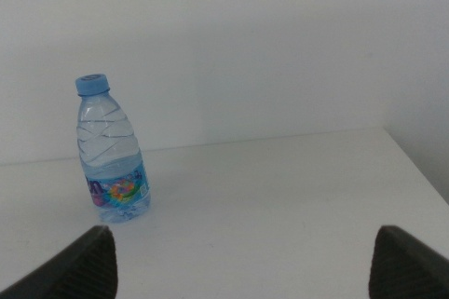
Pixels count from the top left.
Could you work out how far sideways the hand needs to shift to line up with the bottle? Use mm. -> Best guess: 125 millimetres to the left.
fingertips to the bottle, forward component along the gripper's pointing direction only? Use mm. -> 314 millimetres or so.
